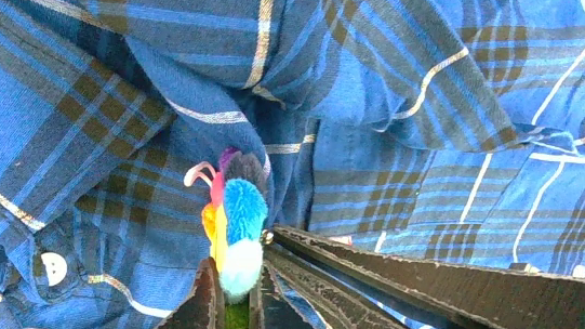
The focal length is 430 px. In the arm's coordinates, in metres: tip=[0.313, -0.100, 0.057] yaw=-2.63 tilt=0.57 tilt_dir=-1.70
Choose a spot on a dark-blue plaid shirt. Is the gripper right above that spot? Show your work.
Dark-blue plaid shirt: pixel (403, 91)
Spot straight below the gripper: (216, 233)
Error right in the picture ≈ 0.072 m
Error up in the picture ≈ 0.054 m
Picture right, in the arm's axes = (cos(yaw), sin(yaw)) = (cos(-2.63), sin(-2.63)) = (-0.872, -0.490)
Picture up, in the arm's axes = (-sin(yaw), cos(yaw)) = (0.490, -0.872)
Move = error right × picture right + error up × picture up = 0.072 × (-0.872, -0.490) + 0.054 × (0.490, -0.872) = (-0.036, -0.082) m
Target = tip + move = (0.313, -0.100) + (-0.036, -0.082) = (0.277, -0.182) m
Length of the move = √((-0.036)² + (-0.082)²) = 0.090 m
Lined up (within 0.02 m)? 0.090 ≥ 0.02, so no
